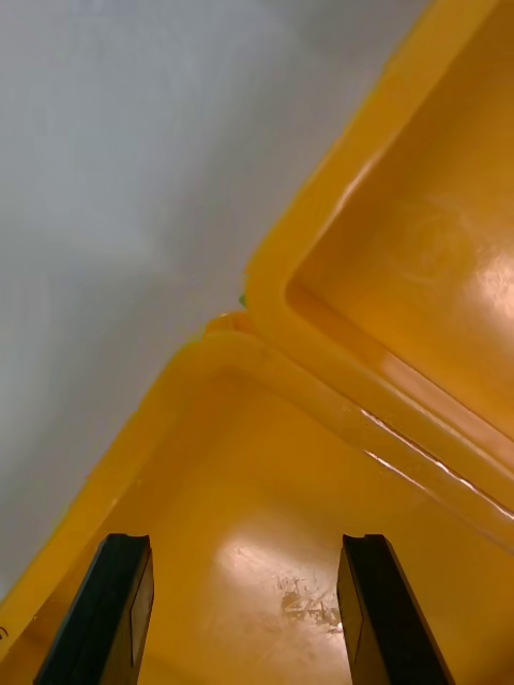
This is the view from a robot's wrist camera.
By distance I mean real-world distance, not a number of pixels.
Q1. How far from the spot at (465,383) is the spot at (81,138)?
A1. 23.3 cm

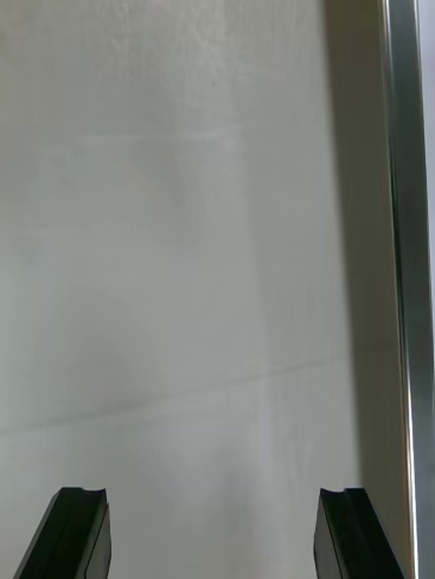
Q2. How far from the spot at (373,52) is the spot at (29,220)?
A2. 13.2 cm

